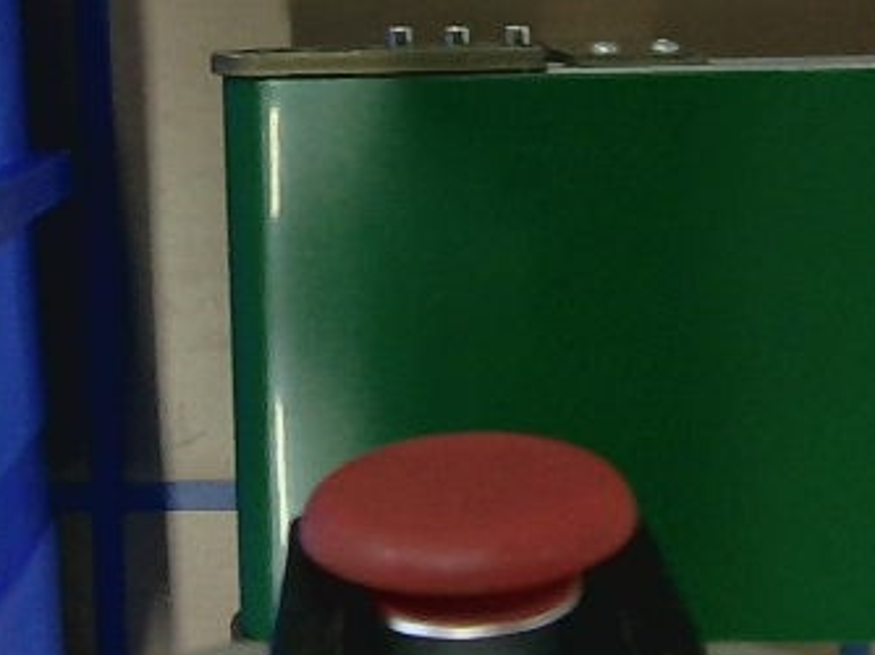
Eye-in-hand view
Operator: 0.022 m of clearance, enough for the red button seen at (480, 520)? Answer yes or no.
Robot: no
